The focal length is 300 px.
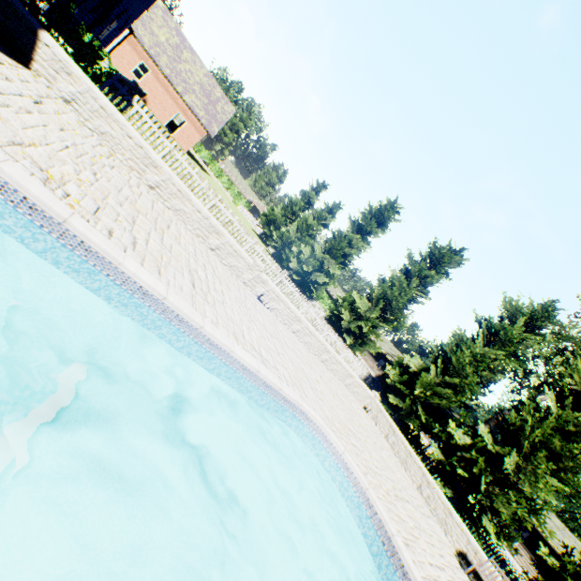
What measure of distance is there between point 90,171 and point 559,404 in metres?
19.7

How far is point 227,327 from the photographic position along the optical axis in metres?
6.37

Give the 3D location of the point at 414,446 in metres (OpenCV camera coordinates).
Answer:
(7.25, 9.11, 17.65)

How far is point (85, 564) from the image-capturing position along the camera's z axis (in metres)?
3.85

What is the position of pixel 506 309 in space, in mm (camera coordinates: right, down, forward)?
(13363, 1184, 18702)

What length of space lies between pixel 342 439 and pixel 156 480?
187 inches

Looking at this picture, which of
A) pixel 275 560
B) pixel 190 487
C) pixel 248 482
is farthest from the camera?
pixel 248 482

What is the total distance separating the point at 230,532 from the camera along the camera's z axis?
6232 mm

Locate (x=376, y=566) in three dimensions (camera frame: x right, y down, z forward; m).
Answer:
(1.82, 5.87, 6.43)

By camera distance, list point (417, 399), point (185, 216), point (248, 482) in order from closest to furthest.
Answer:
point (248, 482) < point (185, 216) < point (417, 399)

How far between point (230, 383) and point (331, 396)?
18.7ft

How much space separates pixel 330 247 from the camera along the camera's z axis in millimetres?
29935

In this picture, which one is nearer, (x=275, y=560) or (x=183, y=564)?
(x=183, y=564)

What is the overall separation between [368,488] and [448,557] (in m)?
5.55

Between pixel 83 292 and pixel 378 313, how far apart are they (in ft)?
67.6

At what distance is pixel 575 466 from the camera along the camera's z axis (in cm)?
1219

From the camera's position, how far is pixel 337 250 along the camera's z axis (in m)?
29.3

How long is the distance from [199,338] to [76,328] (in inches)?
73.9

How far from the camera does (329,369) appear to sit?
14.5 m

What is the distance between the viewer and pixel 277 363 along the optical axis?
786cm

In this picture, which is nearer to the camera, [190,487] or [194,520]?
[194,520]

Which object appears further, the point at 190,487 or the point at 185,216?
the point at 185,216

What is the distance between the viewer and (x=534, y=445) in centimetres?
1308
